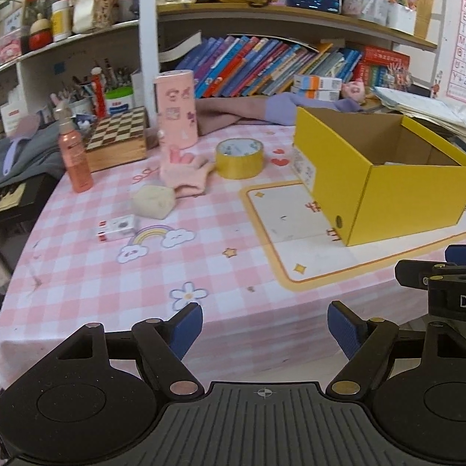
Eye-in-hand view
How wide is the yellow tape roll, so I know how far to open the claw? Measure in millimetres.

82

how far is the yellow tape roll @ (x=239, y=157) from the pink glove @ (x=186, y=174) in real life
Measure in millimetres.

91

